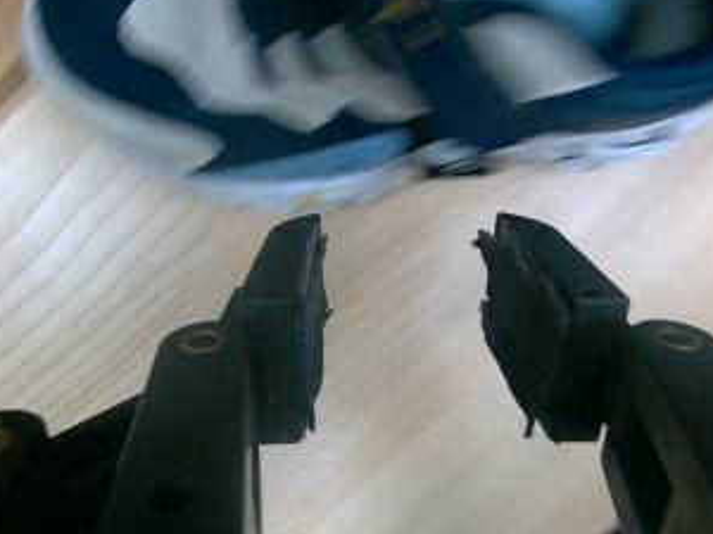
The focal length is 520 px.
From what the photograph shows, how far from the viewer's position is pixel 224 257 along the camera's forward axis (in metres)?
0.19

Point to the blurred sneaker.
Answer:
[345,84]

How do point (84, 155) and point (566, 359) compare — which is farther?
point (84, 155)

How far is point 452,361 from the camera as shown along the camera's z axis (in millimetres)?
196

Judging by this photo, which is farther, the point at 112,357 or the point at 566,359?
the point at 112,357

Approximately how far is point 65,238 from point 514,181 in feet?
0.55

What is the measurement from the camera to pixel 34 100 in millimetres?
187

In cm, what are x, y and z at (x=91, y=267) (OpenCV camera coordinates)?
(-9.7, 0.0, 19.1)

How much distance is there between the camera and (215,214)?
0.627ft

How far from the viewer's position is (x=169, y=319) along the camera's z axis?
0.634ft

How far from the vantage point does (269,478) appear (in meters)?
0.20

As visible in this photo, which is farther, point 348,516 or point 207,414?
point 348,516

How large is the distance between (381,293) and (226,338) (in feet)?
0.39

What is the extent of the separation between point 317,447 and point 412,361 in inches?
1.93

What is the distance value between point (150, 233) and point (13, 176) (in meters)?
0.05

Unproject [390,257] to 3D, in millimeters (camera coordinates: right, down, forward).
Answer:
(13, -4, 193)

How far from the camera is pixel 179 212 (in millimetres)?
191

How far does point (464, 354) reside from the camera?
196mm
